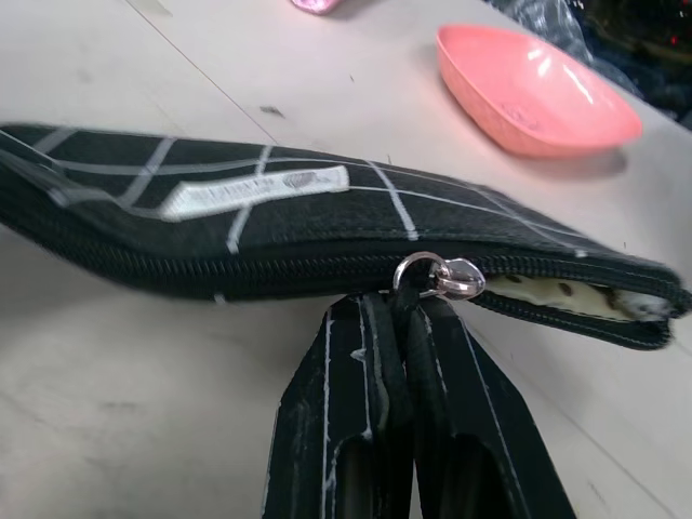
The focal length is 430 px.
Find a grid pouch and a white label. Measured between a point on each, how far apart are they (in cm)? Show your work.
Grid pouch: pixel (164, 215), depth ≈ 9.5 cm
White label: pixel (193, 199), depth ≈ 10.3 cm
Gap in the image plane ≈ 0.6 cm
Depth gap = 10.3 - 9.5 = 0.8 cm
Straight-line distance = √(gap in the image plane² + depth gap²) = √(0.6² + 0.8²) = 1.0 cm
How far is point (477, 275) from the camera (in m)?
0.088
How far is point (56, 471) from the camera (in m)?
0.113
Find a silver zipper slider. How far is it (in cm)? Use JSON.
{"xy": [457, 280], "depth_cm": 8.7}
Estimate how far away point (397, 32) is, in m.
0.350
